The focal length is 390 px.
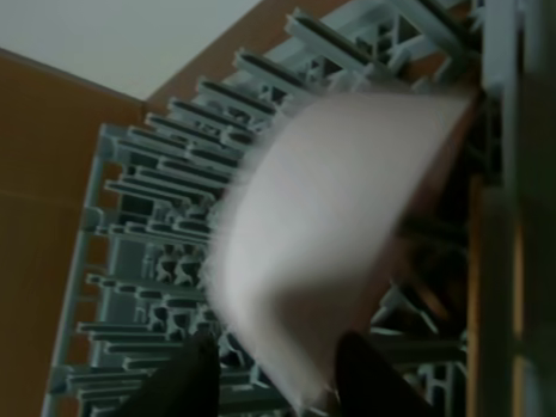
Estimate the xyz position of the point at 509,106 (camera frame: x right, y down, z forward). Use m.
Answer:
(0.063, -0.028, 0.105)

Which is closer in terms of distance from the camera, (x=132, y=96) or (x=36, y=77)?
(x=36, y=77)

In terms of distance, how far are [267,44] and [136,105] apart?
40.2 cm

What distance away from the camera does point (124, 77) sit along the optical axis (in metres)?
0.653

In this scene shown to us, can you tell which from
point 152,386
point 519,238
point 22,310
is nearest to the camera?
point 152,386

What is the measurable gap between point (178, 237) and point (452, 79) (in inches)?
12.26

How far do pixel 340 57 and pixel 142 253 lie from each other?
14.44 inches

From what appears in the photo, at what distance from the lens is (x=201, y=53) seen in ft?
1.811

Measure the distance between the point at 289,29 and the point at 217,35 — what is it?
13.41 inches

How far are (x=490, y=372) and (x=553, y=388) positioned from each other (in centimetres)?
2.4

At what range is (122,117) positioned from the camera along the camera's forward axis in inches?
27.76

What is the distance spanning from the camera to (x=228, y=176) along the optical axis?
38.5 centimetres

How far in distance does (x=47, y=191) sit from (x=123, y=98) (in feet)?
0.706

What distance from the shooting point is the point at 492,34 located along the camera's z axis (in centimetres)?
11.3

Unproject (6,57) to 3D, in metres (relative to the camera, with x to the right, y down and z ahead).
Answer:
(-0.423, -0.235, 0.601)

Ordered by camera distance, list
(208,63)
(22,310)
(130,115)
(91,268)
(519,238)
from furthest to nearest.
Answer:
1. (130,115)
2. (22,310)
3. (208,63)
4. (91,268)
5. (519,238)

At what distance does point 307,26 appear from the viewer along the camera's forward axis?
20.8 cm

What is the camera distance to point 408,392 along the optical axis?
0.208ft

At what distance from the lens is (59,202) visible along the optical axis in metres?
0.629

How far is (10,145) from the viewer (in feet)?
1.946

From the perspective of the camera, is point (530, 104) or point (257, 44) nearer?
point (530, 104)

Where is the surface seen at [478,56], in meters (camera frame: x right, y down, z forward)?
(0.105, -0.080, 0.203)

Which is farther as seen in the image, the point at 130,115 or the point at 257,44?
the point at 130,115
